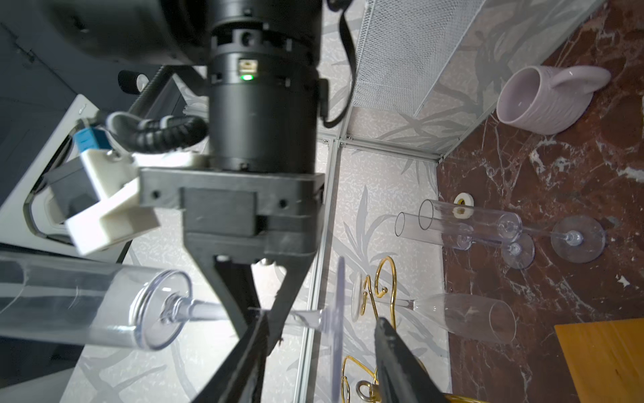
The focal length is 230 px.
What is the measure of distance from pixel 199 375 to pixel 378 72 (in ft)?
2.79

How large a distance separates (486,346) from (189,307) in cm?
61.3

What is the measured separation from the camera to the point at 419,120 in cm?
74.4

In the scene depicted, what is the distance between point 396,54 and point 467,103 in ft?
0.95

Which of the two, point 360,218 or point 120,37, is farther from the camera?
point 360,218

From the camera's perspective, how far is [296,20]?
0.10 meters

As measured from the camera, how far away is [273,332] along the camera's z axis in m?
0.13

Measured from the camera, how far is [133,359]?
0.57 meters

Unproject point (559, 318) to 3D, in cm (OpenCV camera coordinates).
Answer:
(38.5, 17.8, 36.3)

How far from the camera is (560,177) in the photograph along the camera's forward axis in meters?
0.39

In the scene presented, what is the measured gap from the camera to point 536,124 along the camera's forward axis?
39.6cm

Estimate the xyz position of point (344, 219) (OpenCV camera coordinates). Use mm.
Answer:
(82, 60, 767)

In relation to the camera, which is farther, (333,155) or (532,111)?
(333,155)

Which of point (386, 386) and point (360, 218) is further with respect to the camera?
point (360, 218)

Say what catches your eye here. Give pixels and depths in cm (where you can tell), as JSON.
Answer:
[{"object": "tape roll", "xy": [463, 200]}, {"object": "lavender mug", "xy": [547, 101], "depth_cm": 36.7}, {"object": "stem", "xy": [209, 311], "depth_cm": 14.1}]

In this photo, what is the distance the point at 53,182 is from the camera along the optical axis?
0.11 metres

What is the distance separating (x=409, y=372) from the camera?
0.06 m
